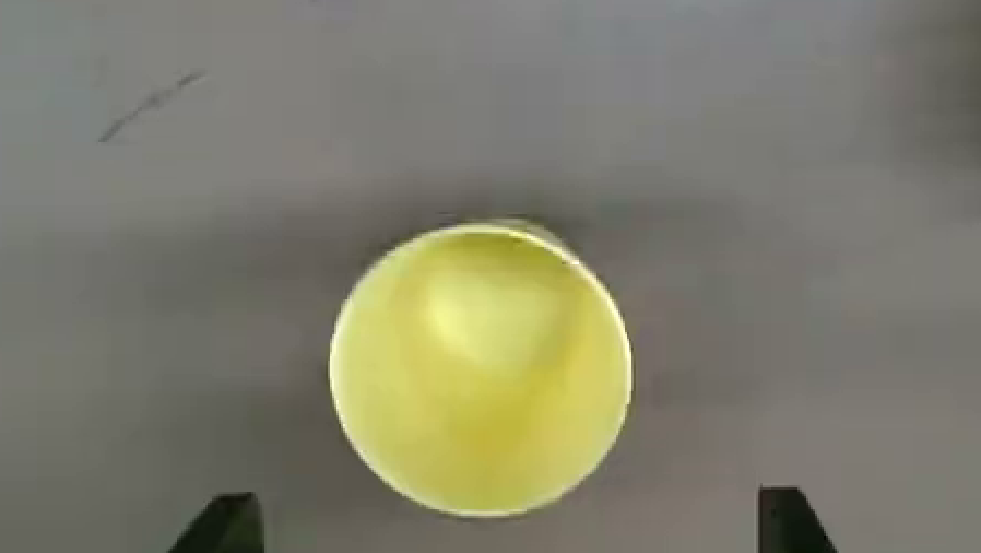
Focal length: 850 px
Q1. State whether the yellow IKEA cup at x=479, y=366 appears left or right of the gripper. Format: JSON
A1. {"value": "left"}

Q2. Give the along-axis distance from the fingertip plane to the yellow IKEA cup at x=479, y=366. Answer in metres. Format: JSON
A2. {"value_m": 0.134}

